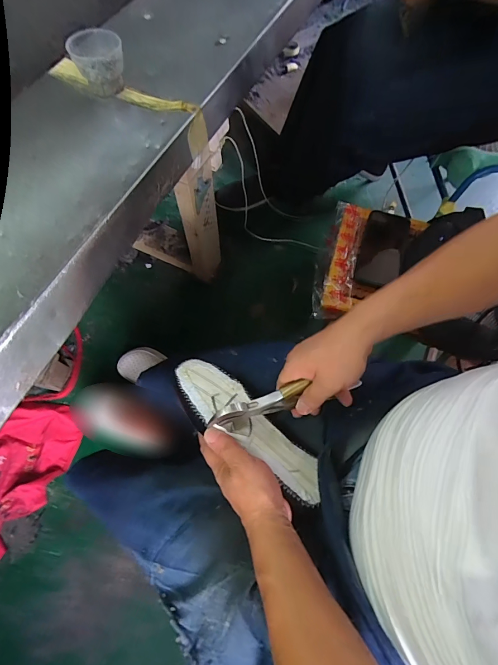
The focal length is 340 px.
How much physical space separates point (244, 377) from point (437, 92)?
2.295ft

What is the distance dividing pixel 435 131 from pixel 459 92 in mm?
71

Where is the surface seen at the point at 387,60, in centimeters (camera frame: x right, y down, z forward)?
(30.4, -59.9, 75.1)

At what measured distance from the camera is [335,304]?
23.73 inches

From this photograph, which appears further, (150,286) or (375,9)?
(150,286)

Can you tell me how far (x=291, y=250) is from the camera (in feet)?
3.683

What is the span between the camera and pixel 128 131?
42.9 cm

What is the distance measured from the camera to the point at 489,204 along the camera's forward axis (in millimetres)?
1144

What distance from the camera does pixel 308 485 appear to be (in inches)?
15.65

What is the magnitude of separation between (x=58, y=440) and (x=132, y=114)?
81.8 cm

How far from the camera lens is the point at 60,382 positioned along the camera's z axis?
92.5 centimetres

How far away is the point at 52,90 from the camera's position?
0.459 metres

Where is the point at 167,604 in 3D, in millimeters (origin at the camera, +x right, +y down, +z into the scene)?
(-97, 323, 406)

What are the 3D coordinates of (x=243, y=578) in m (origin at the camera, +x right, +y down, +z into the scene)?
(-0.006, 0.266, 0.369)

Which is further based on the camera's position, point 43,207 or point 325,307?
point 325,307

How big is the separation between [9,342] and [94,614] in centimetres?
75.2

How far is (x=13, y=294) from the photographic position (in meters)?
0.347

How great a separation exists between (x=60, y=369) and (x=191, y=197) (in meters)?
0.578

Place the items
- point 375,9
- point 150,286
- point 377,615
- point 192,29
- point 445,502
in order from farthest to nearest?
point 150,286 → point 375,9 → point 192,29 → point 377,615 → point 445,502

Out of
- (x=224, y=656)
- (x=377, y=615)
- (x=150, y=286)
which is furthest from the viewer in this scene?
(x=150, y=286)

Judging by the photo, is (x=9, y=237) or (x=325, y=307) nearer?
(x=9, y=237)

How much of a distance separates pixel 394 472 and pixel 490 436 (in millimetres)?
80

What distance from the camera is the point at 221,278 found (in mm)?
1095
